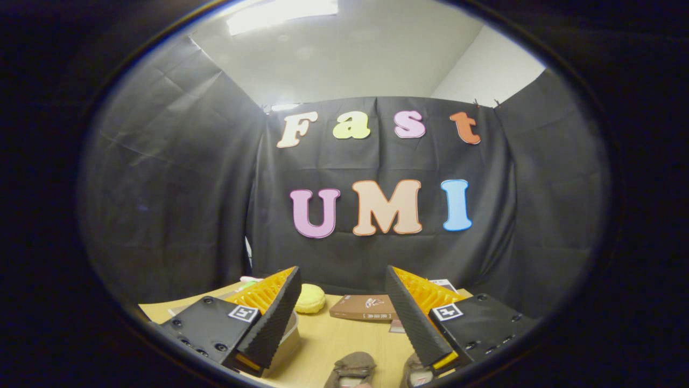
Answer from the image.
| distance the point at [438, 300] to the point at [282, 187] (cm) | 114 |
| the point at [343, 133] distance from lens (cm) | 105 |
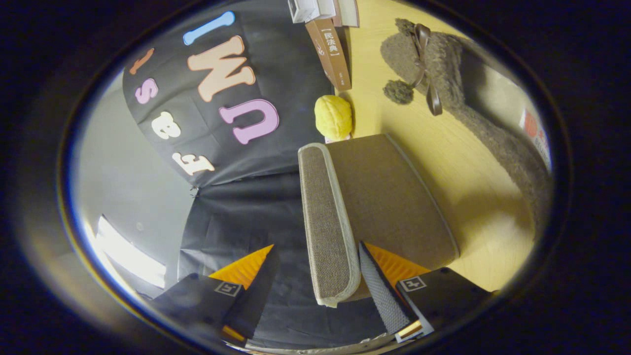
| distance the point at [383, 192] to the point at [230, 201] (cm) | 113 |
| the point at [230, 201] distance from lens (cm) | 105 |
